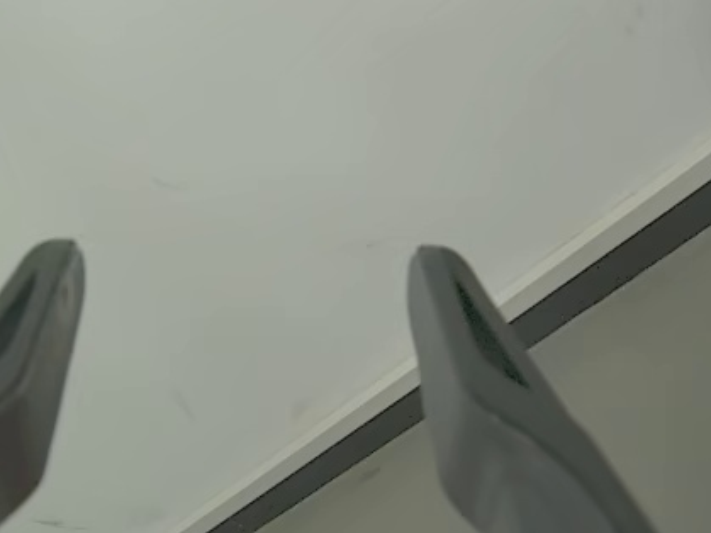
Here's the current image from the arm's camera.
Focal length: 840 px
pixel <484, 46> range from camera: 25.1 inches
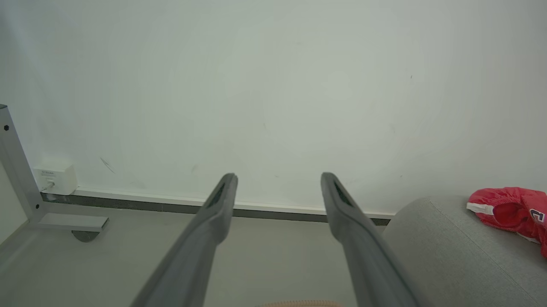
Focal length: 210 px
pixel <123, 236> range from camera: 24.8 inches
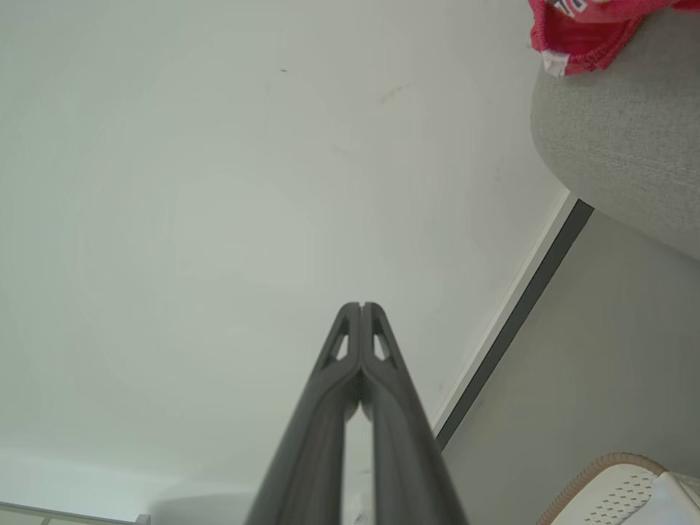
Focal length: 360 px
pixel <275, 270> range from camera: 26.6 inches
